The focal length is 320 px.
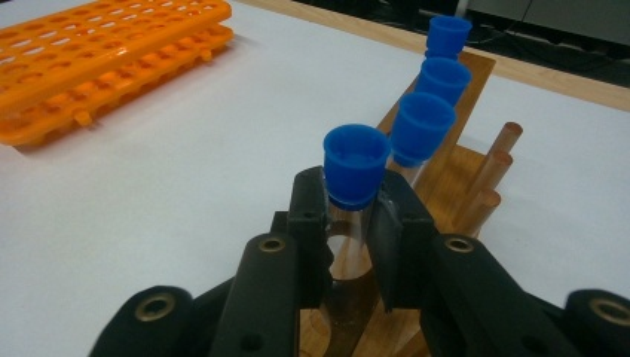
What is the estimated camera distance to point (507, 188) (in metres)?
0.24

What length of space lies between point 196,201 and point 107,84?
153mm

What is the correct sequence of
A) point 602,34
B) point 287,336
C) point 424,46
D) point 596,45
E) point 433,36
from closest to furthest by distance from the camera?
point 287,336, point 433,36, point 424,46, point 602,34, point 596,45

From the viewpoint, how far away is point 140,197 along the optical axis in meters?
0.23

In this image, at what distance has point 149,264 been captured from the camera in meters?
0.19

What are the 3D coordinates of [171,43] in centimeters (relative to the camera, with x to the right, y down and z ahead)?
(-13.6, -12.8, 30.6)

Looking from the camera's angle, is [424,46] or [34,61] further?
[424,46]

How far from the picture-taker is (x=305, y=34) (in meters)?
0.41

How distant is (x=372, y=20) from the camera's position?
1947mm

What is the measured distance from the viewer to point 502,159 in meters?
0.15

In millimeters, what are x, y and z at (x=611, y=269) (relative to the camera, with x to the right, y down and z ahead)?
(178, 55, 193)

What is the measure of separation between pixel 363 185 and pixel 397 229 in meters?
0.01

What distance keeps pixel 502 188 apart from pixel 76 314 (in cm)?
28.2

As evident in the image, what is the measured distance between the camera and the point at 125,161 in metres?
0.25

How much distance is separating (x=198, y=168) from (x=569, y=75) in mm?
438

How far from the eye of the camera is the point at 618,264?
195 mm

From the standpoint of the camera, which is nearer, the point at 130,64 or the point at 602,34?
the point at 130,64

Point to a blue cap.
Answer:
(357, 164)
